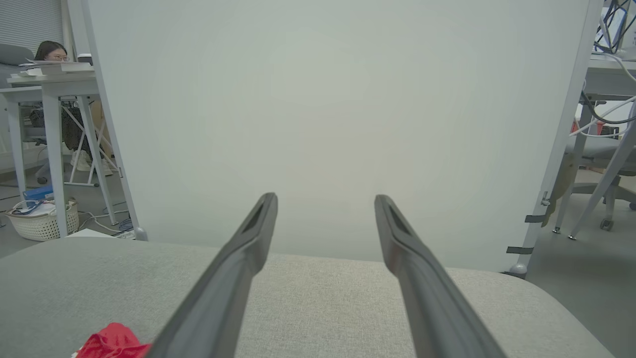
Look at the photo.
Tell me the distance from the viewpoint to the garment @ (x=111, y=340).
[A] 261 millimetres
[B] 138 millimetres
[A]
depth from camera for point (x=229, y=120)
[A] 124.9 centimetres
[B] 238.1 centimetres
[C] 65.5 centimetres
[C]
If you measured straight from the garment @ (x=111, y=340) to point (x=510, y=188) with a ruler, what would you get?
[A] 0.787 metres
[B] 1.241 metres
[A]
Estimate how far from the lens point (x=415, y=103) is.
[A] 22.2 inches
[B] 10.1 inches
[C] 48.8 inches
[A]
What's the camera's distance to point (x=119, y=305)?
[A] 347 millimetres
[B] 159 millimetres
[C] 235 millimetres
[A]
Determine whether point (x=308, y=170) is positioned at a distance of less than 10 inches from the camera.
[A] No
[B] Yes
[A]
